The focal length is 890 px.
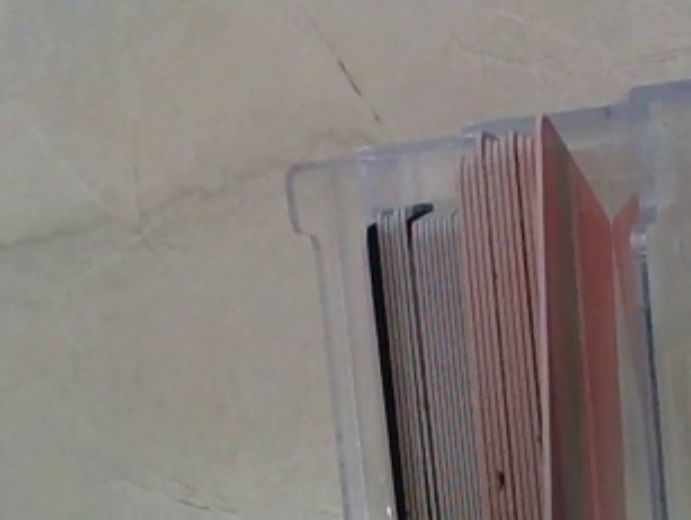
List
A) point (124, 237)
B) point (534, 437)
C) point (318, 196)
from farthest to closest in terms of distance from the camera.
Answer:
point (124, 237) → point (318, 196) → point (534, 437)

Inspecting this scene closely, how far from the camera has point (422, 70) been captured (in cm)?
19.8

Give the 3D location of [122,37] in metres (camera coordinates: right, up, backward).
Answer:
(-0.055, 0.056, -0.227)

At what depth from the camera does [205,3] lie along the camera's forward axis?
0.22 m

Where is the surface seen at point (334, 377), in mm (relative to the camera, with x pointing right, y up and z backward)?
(-2, -28, -214)

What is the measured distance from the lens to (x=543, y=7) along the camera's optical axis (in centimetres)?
18.6

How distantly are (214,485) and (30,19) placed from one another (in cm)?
12.9

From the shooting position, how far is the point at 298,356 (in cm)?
21.7

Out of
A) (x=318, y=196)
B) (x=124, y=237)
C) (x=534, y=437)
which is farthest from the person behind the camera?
(x=124, y=237)

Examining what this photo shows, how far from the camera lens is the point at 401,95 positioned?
201 millimetres

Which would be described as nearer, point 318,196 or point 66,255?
point 318,196

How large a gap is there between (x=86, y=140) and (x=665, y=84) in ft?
0.47

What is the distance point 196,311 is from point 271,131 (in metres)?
0.05

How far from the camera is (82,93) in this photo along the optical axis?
0.23m

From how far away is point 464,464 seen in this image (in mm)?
94

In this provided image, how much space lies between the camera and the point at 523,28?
0.19 meters

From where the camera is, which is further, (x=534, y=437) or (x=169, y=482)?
(x=169, y=482)

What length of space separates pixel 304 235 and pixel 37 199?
0.254 feet

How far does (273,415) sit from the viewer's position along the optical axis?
0.22 m

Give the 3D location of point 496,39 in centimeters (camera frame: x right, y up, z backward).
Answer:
(3.3, 4.8, -19.1)

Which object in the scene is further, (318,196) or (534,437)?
(318,196)

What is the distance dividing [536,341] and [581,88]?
110 mm

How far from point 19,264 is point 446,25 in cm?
13.2
